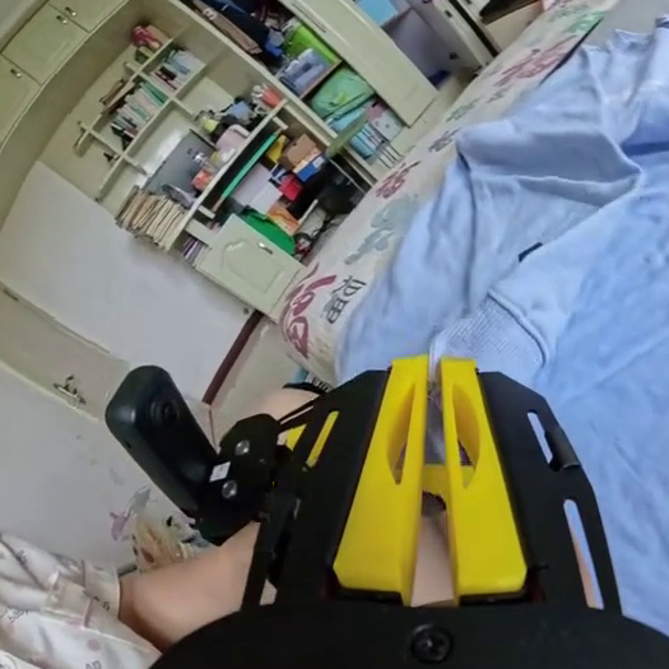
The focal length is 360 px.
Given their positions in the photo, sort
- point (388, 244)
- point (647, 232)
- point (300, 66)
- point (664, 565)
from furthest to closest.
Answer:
point (300, 66) → point (388, 244) → point (647, 232) → point (664, 565)

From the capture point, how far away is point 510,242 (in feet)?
1.294

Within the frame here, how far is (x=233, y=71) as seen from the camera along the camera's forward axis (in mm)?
2659

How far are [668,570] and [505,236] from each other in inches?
15.46

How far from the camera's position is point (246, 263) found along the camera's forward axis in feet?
9.671

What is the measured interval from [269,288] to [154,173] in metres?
1.486

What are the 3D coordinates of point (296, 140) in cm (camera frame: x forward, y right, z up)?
(286.6, -38.6, 160.4)

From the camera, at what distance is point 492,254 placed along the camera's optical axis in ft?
1.347

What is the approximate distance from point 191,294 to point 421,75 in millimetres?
2978

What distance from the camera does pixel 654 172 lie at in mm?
262

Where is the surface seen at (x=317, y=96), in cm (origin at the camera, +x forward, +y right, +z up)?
(275.8, -24.3, 199.0)

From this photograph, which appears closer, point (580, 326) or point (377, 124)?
point (580, 326)

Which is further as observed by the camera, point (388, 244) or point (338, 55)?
point (338, 55)

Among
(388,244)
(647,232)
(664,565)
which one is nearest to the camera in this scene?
(664,565)

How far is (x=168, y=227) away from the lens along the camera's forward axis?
105.74 inches

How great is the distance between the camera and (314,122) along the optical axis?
9.054ft

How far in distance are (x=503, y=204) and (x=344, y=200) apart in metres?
2.855

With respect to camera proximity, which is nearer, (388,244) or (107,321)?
(388,244)

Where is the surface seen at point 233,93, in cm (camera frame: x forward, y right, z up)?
(295.7, -103.4, 217.3)

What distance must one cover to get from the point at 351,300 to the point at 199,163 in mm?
2642

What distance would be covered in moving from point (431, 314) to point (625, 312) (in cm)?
24.7

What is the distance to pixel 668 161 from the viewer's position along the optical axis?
252 mm

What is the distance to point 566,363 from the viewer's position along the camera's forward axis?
255mm
